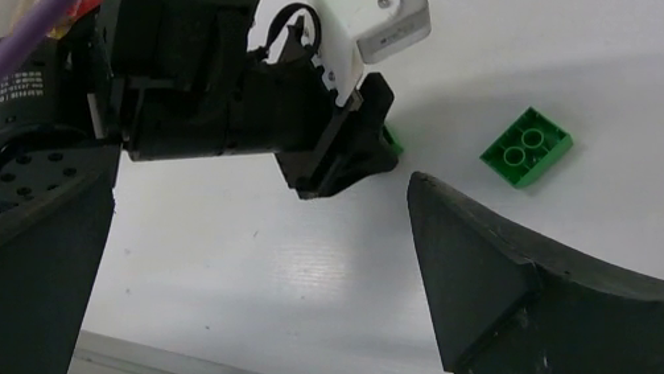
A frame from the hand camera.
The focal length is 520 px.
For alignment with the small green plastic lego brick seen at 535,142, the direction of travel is right.
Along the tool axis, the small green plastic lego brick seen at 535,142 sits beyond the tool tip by 12.6 centimeters.
